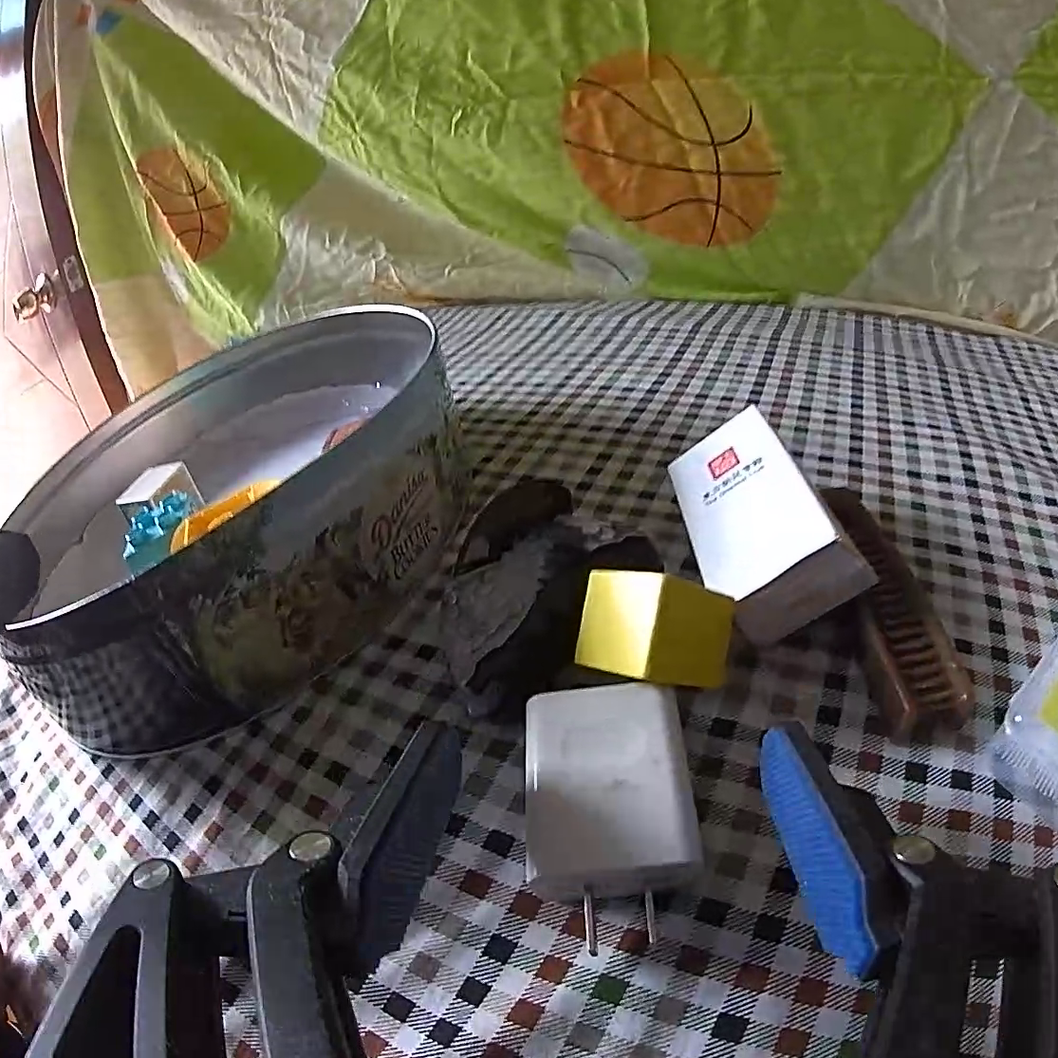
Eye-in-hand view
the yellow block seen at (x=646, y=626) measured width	2.5 cm
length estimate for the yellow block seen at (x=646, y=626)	3.8 cm
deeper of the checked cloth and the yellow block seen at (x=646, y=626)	The checked cloth
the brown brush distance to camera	13.8 cm
